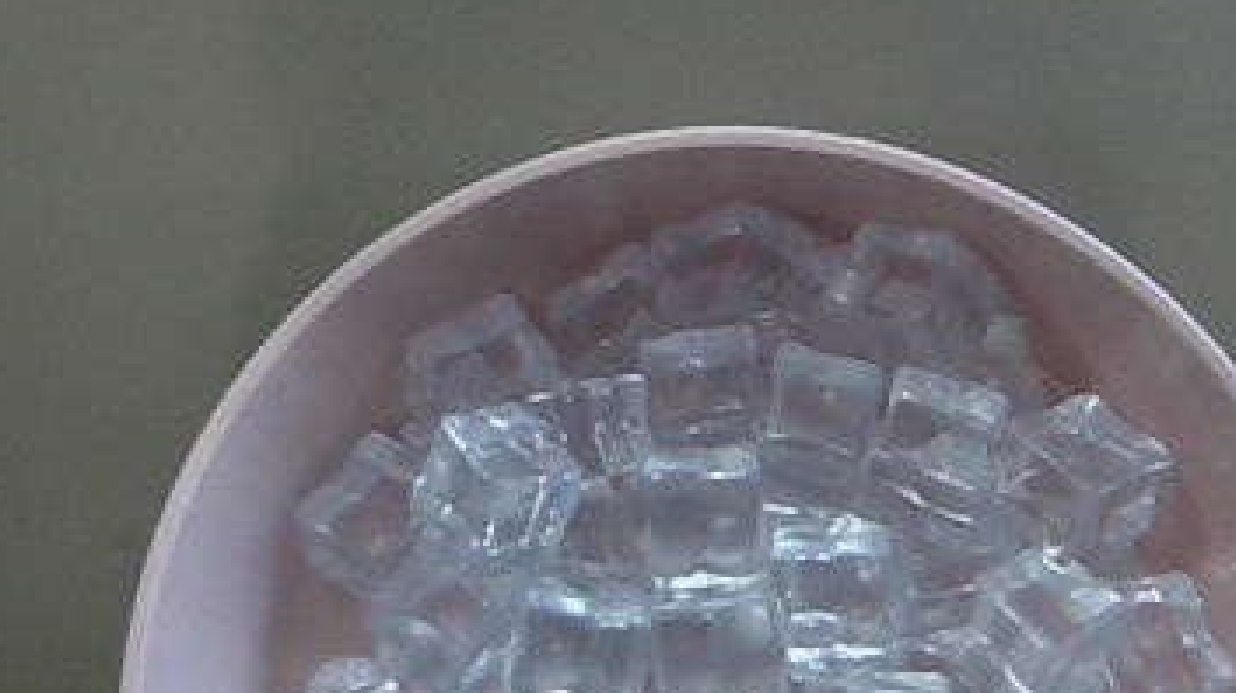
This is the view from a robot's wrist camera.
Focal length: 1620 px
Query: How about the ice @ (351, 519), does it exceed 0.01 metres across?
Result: Yep
